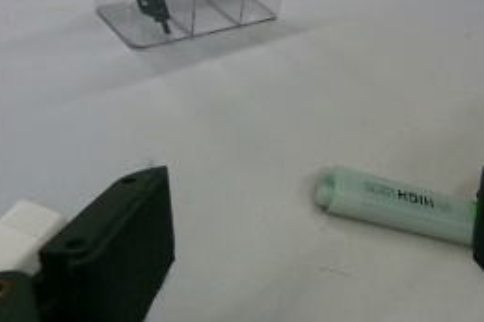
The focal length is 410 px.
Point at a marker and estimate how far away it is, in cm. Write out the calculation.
Position in the image: (362, 196)
Edges: (391, 225), (401, 183)
Span in pixels = √((401 - 391)² + (225 - 183)²) = 43 px
Physical span ≈ 2.2 cm
Distance = focal length · physical span / span in pixels = 410 · 2.2 / 43 = 21.0 cm
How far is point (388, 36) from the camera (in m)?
0.36
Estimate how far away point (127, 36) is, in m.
0.26
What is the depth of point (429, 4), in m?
0.43
